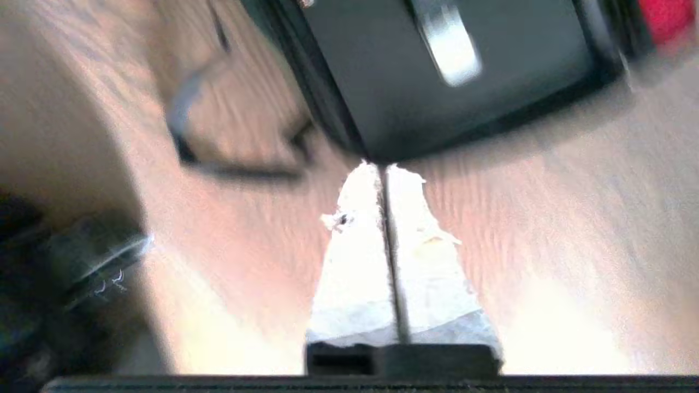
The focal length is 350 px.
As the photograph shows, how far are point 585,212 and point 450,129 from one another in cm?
25.4

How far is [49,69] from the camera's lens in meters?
0.451

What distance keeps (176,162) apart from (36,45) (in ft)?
0.748

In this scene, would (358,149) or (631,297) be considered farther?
(631,297)

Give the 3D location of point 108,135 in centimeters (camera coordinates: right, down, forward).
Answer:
(-31.6, -8.3, 45.8)

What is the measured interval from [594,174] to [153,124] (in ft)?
1.739

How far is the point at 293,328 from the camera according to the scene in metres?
0.482

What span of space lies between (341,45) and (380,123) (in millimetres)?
62

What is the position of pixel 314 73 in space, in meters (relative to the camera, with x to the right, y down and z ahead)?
(-0.027, -0.092, 0.261)

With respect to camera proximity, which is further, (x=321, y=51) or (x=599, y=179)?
(x=599, y=179)

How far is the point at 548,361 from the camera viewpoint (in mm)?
444

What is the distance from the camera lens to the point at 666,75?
36.5 cm

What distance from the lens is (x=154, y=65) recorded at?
432 mm

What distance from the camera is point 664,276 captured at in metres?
0.406

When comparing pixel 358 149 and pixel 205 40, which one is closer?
pixel 358 149

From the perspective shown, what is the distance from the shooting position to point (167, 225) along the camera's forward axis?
472 millimetres

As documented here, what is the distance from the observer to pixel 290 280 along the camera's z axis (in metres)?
0.468

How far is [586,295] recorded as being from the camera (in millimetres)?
422

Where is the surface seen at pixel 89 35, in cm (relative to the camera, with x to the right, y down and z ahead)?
(-32.4, -20.1, 43.5)

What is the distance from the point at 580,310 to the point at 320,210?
33.9 centimetres

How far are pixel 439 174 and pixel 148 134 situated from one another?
1.206 ft
